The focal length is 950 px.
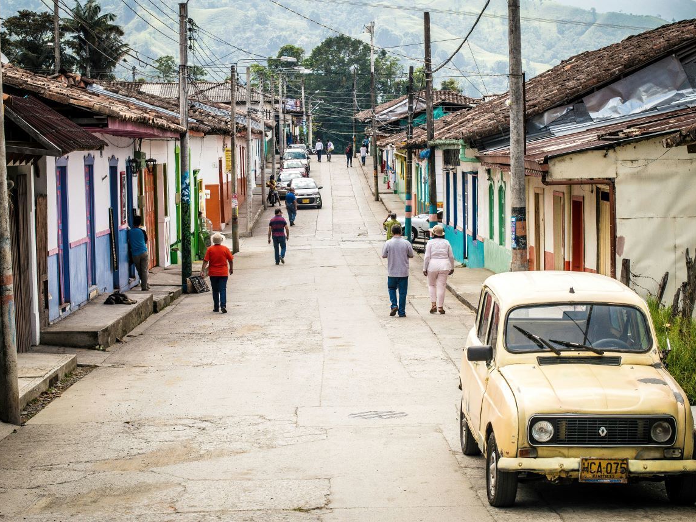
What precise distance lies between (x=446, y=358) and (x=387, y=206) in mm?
39701

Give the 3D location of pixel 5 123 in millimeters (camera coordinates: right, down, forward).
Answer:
(-4437, -1776, 12332)

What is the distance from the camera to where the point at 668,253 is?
1336cm

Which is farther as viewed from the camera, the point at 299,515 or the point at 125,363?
the point at 125,363

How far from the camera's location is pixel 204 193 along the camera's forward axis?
35971 millimetres

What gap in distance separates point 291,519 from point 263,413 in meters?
3.93

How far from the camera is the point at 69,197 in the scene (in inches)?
686

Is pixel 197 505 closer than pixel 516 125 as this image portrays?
Yes

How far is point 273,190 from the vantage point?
183 feet

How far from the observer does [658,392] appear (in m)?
7.00

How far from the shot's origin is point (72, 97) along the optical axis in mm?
15402

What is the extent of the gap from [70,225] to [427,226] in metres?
22.5

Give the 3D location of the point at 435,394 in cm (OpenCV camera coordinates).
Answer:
(110, 167, 1187)

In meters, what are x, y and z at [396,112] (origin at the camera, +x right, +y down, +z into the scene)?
(3.77, -11.51, 73.48)

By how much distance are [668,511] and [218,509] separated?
3.41 m

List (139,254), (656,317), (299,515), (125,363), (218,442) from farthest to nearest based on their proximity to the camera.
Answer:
(139,254) → (125,363) → (656,317) → (218,442) → (299,515)

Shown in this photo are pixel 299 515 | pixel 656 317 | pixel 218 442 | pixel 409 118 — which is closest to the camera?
pixel 299 515

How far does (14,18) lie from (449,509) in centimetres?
6039

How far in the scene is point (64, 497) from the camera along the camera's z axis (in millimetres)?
7893

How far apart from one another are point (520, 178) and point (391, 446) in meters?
7.31

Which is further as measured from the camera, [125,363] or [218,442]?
[125,363]

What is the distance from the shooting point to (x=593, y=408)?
22.5 feet

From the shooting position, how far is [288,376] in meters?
13.1
